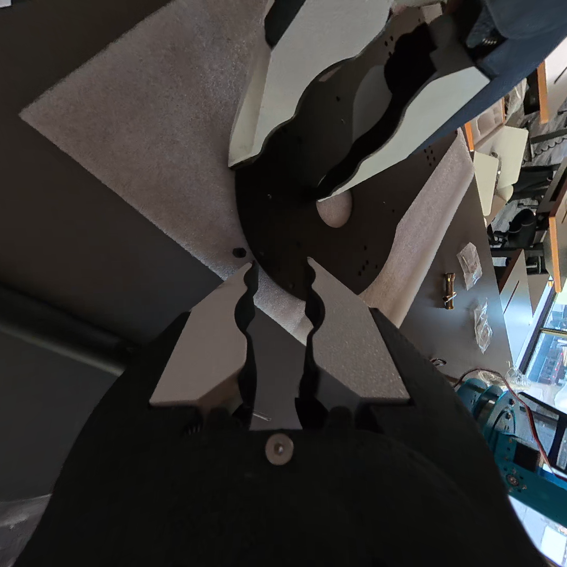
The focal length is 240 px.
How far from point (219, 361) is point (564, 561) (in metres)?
3.663

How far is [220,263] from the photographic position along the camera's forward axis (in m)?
0.143

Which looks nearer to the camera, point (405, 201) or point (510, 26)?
point (510, 26)

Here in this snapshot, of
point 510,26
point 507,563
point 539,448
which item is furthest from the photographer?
point 539,448

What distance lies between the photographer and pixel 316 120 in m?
0.166

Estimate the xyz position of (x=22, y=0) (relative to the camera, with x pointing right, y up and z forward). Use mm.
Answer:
(-103, 111, 94)

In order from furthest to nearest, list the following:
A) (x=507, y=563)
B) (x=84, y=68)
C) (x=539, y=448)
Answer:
(x=539, y=448)
(x=84, y=68)
(x=507, y=563)

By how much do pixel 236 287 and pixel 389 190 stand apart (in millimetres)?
181

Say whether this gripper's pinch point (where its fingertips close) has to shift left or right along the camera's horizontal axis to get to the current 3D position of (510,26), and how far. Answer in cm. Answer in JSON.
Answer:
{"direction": "right", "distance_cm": 7.8}

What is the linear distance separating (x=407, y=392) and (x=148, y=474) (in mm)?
64

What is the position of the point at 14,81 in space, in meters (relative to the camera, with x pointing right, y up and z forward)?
(-0.106, 0.080, 0.094)

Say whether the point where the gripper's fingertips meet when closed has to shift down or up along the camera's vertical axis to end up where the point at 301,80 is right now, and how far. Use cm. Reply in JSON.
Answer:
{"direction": "up", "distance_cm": 6.6}

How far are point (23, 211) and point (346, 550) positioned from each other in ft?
0.493

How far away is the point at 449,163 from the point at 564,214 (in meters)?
2.543

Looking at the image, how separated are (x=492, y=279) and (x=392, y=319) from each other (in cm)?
26.8

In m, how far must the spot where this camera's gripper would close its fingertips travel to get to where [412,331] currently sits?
0.198

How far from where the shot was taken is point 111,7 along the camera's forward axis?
4.21 inches

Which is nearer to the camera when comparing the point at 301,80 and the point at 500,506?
the point at 500,506

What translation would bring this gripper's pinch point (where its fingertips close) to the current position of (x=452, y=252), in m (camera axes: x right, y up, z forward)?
(0.215, 0.027, 0.148)

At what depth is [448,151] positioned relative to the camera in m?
0.269

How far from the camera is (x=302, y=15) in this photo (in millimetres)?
76

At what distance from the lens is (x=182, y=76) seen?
12.3 cm

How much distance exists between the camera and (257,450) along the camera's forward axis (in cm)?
5.0

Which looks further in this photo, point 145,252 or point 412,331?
point 412,331

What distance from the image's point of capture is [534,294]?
2.584 m

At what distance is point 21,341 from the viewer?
10.1 centimetres

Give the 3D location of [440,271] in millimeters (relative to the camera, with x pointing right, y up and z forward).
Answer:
(191, 15, 290)
